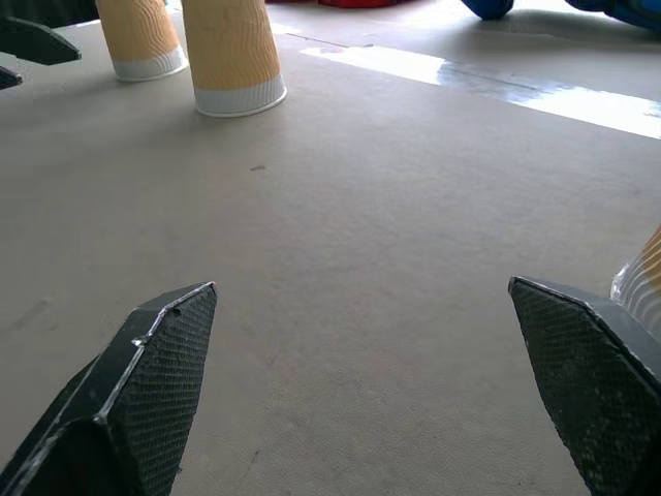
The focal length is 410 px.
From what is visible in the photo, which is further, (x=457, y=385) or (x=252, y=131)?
(x=252, y=131)

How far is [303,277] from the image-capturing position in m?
0.168

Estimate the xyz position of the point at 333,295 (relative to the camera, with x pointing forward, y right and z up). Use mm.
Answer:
(159, 3, -18)

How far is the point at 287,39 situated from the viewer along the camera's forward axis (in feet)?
1.445

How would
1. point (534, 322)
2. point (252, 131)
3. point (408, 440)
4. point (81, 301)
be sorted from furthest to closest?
point (252, 131) > point (81, 301) > point (408, 440) > point (534, 322)

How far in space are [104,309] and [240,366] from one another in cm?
6.6

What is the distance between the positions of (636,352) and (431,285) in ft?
0.317

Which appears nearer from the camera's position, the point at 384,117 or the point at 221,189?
the point at 221,189

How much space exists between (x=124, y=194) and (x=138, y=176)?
0.76 inches

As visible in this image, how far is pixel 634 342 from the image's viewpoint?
0.064 m

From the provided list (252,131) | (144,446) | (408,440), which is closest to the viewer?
(144,446)

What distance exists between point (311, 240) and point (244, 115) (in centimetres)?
15.5

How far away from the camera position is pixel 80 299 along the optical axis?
16.6 centimetres

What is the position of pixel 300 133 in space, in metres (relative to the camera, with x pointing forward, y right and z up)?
(0.264, -0.017, 0.075)

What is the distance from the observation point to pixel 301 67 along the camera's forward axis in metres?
0.367

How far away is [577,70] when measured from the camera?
31.4 centimetres

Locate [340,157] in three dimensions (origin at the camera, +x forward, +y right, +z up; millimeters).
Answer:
(238, 9, 54)

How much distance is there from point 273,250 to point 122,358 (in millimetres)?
118

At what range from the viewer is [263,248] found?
18.3cm

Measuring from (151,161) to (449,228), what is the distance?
0.182 meters

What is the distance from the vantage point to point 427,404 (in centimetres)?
12.3

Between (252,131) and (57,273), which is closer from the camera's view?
(57,273)

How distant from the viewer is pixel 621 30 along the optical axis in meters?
0.383
